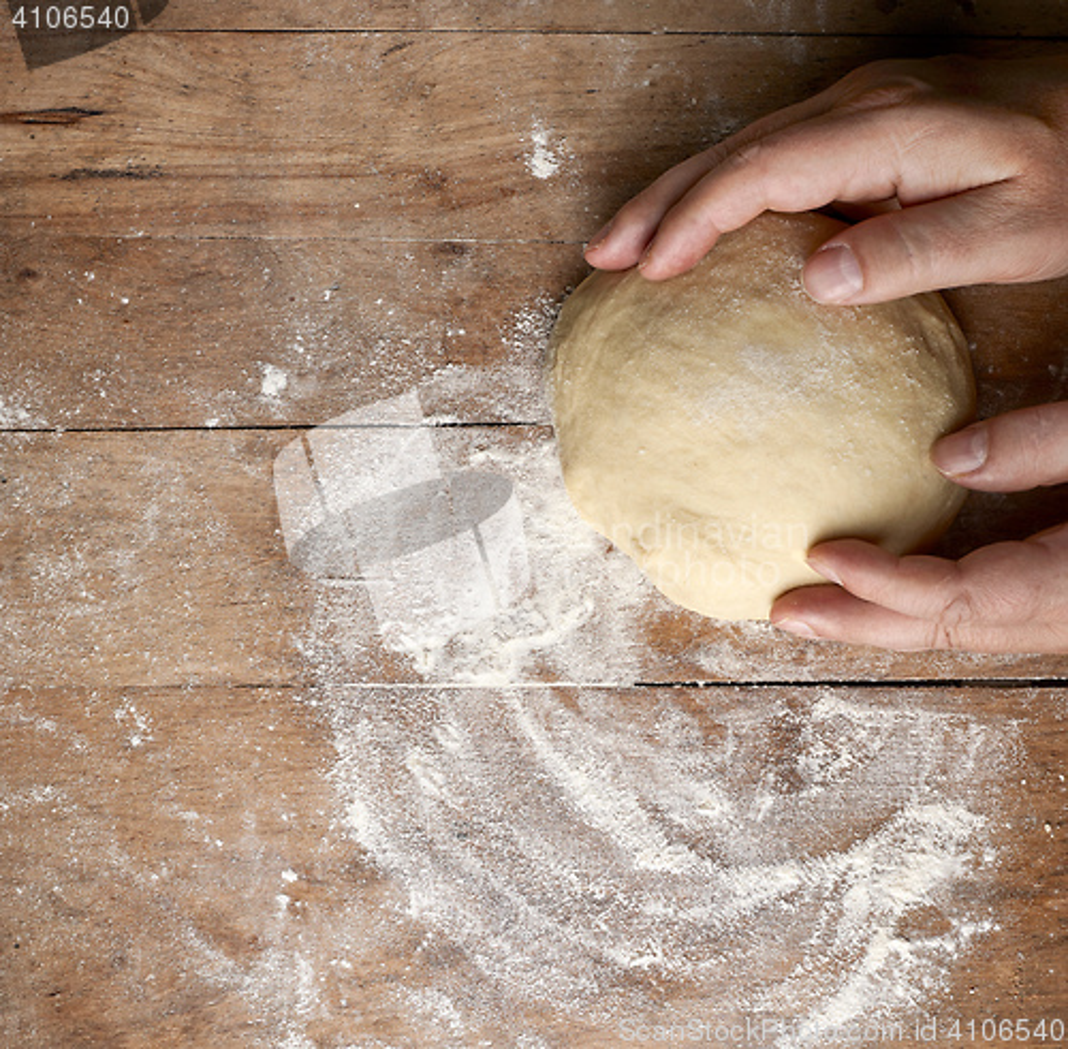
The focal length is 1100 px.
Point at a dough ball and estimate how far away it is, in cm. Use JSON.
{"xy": [752, 419], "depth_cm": 39.1}
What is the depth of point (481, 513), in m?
0.451
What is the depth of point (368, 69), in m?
0.450
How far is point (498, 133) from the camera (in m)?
0.451
